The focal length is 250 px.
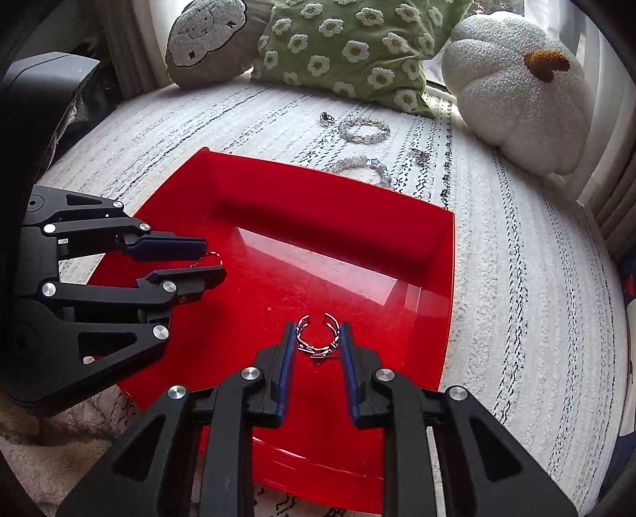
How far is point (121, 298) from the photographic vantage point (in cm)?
7.9

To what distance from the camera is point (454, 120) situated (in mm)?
364

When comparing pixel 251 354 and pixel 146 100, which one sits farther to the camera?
pixel 146 100

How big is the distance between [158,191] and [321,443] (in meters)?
0.201

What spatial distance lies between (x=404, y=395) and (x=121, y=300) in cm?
11.3

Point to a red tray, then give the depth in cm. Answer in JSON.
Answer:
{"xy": [318, 199], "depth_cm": 18.0}

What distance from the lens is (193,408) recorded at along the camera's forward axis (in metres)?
0.061

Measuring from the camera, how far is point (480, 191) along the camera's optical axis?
9.70 inches

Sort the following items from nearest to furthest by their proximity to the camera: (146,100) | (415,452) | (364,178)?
(415,452), (364,178), (146,100)

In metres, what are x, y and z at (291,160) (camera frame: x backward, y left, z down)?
(-0.258, 0.028, -0.117)

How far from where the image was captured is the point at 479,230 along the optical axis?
0.692 ft

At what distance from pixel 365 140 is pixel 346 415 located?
0.296m

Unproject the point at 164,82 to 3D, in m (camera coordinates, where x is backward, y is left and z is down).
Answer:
(-0.530, 0.510, -0.610)

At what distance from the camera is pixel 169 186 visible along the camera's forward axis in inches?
6.09

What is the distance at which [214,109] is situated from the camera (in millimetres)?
358

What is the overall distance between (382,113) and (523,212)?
10.57 inches

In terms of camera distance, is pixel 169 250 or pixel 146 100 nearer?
pixel 169 250

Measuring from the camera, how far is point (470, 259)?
0.192 meters
